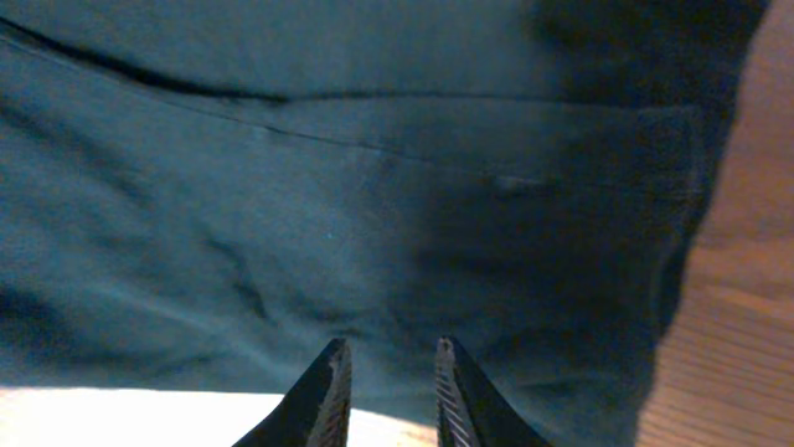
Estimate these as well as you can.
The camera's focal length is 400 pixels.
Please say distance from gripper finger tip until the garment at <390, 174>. Approximately 7.4 centimeters.
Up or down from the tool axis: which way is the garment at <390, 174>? Up.
